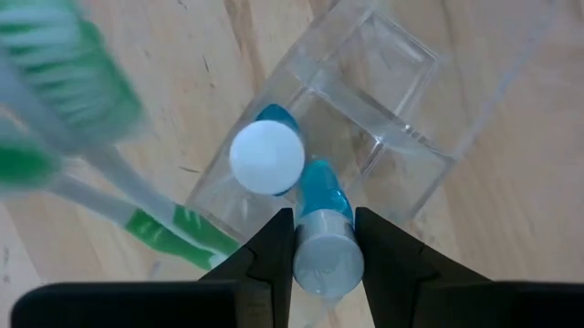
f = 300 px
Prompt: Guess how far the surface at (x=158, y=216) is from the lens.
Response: Looks like 197 millimeters.

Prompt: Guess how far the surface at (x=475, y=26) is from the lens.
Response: Looks like 169 millimeters.

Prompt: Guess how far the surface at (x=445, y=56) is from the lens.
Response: Looks like 172 millimeters.

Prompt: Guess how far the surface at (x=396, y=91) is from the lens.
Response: Looks like 177 millimeters.

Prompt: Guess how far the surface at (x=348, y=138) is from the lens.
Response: Looks like 183 millimeters.

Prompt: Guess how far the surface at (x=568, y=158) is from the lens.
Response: Looks like 180 millimeters.

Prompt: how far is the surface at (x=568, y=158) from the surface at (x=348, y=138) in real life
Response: Somewhere around 136 millimeters.

